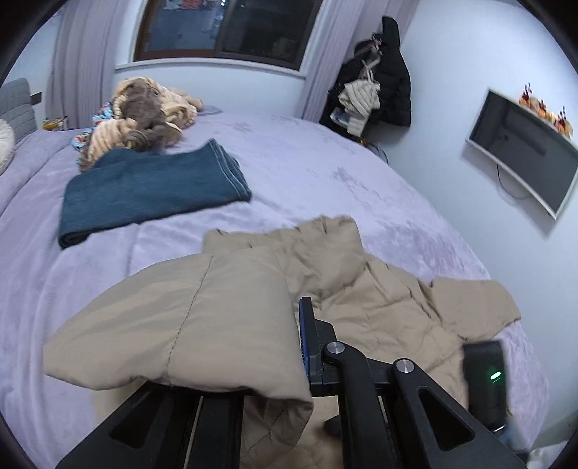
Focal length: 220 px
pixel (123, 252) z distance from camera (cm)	29.1
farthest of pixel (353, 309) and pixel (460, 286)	pixel (460, 286)
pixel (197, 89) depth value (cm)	122.6
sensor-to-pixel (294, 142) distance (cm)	86.0
